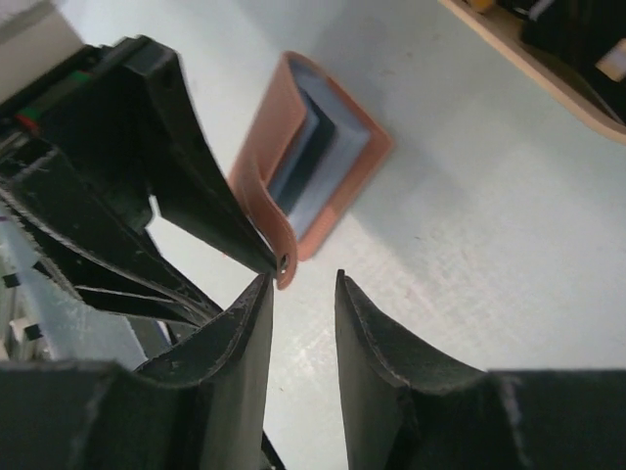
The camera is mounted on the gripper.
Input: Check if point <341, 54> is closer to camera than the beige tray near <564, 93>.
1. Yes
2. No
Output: 2
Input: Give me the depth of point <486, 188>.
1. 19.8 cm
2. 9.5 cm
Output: 1
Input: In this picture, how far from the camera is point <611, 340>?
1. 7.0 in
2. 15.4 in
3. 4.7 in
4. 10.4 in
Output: 1
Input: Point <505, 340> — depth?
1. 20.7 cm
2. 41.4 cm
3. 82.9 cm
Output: 1
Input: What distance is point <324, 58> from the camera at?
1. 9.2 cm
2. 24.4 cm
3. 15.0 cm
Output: 2
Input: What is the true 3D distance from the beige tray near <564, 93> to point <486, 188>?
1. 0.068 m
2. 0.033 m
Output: 1
